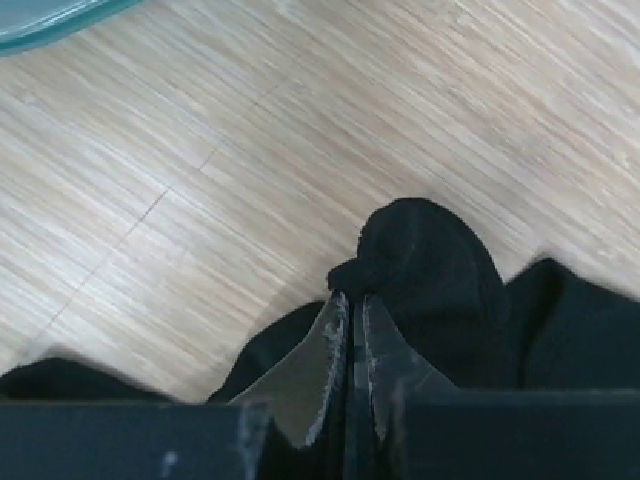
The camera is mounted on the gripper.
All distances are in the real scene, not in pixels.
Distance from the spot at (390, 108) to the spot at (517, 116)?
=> approximately 5.1 centimeters
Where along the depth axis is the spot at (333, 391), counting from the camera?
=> approximately 8.9 centimeters
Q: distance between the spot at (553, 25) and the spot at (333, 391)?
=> approximately 19.7 centimeters
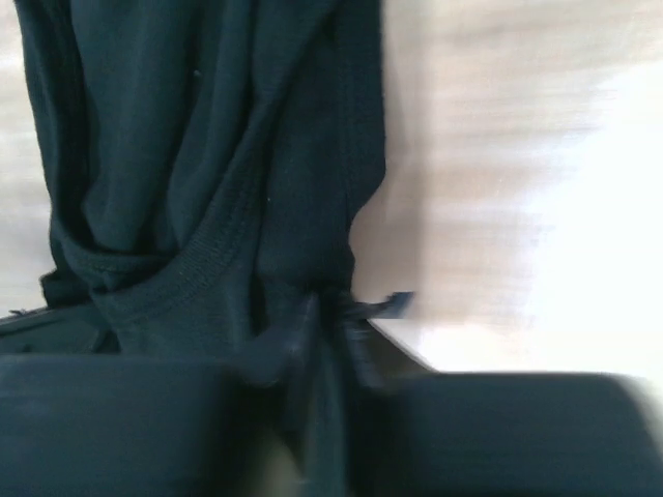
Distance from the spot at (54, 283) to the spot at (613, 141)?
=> approximately 22.0 centimeters
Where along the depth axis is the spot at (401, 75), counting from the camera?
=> approximately 12.2 centimeters
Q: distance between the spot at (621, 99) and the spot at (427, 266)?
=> approximately 7.2 centimeters
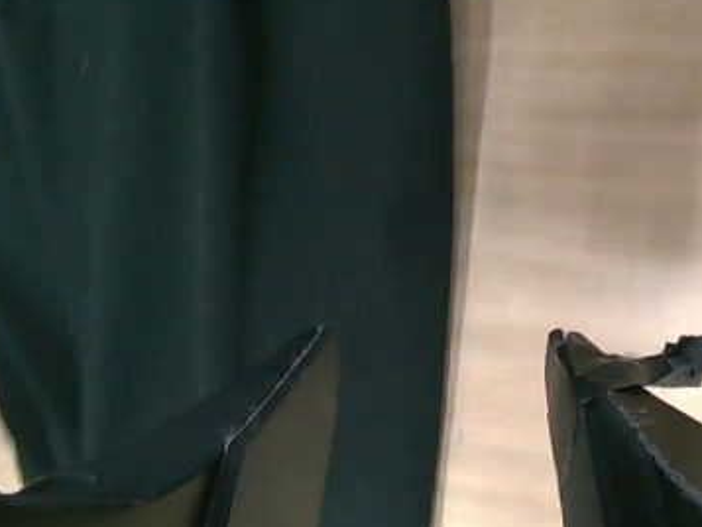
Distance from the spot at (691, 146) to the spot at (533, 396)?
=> approximately 7.4 centimeters
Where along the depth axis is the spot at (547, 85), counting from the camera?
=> approximately 15.4 centimeters
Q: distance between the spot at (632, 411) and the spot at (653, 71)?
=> approximately 7.8 centimeters
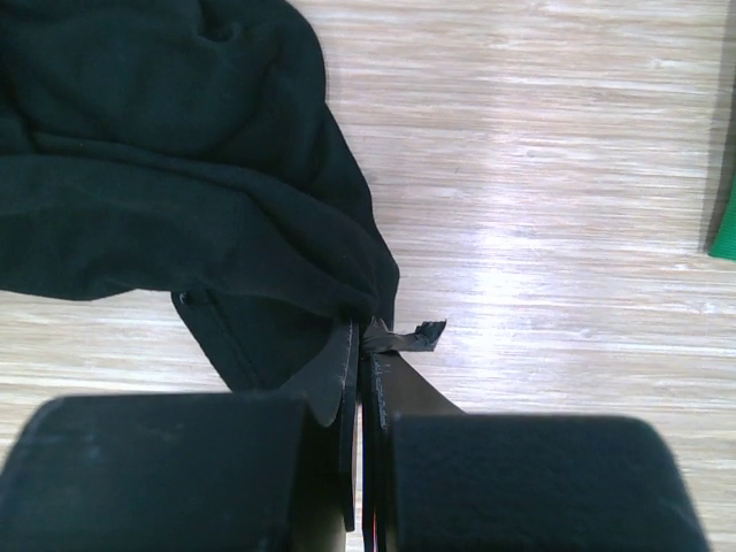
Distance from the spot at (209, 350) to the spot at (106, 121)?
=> approximately 11.7 centimeters
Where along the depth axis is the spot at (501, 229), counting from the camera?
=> approximately 22.5 centimeters
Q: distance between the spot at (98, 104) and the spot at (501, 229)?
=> approximately 19.9 centimeters
